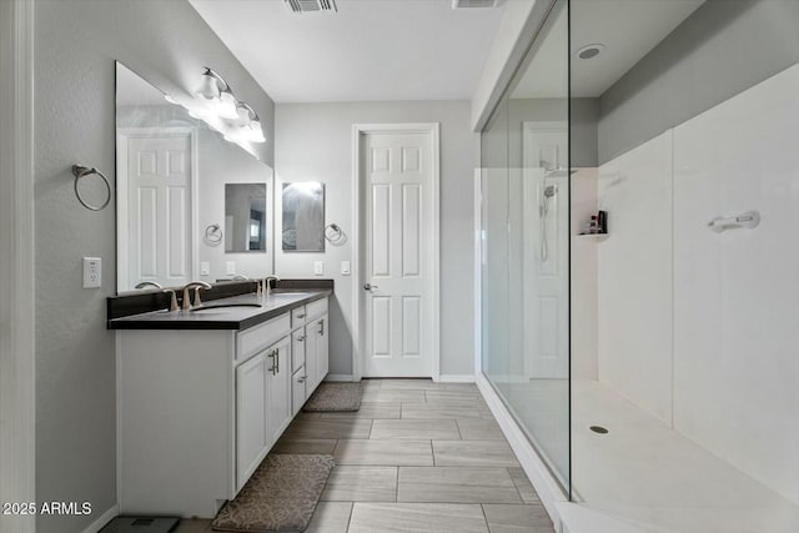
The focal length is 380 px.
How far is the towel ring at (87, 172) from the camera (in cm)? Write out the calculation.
Endpoints: (91, 167), (91, 211)
Actual size ≈ 16.9 cm
Size in pixels = 211 - 167 = 44 px
Distance from the camera = focal length · actual size / size in pixels = 380 · 16.9 / 44 = 146.0 cm
